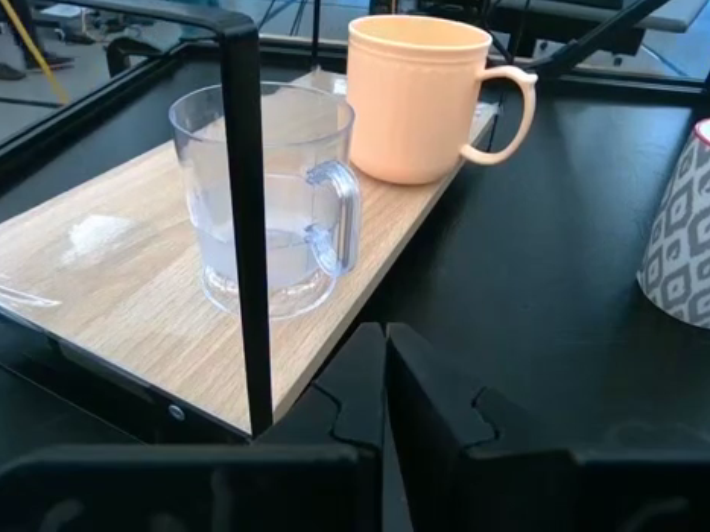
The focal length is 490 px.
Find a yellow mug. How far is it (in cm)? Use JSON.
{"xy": [418, 73], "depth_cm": 27.0}
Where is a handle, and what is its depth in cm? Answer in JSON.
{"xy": [513, 73], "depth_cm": 27.6}
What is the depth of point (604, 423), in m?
0.235
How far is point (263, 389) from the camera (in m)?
0.157
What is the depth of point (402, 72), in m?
0.271
